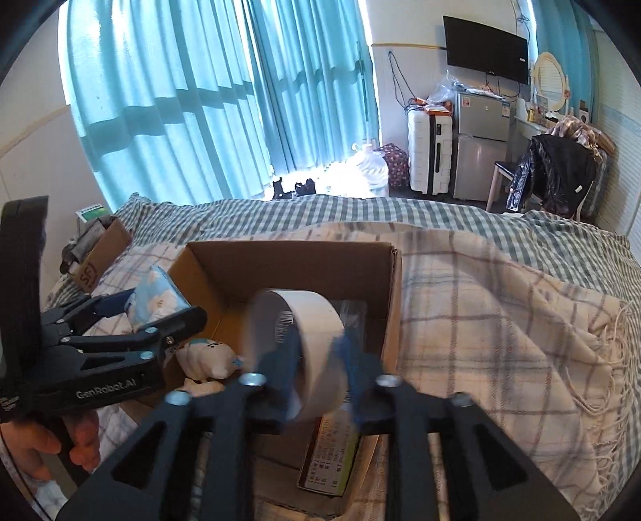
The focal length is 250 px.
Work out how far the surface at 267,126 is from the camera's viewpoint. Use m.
1.845
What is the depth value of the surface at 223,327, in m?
0.290
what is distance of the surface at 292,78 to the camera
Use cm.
159.9
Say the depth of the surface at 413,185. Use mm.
1631
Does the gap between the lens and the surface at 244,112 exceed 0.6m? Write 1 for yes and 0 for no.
1
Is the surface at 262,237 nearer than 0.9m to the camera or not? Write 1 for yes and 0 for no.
1
